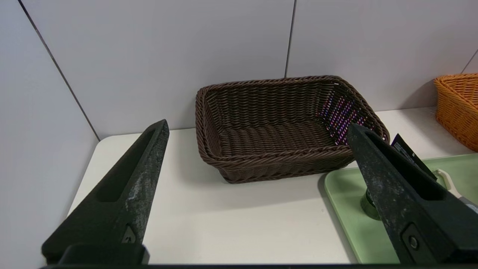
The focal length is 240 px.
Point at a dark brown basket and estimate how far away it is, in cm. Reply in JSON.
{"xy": [273, 122], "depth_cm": 52.0}
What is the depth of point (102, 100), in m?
0.46
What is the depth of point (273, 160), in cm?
33.4
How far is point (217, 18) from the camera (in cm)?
38.7
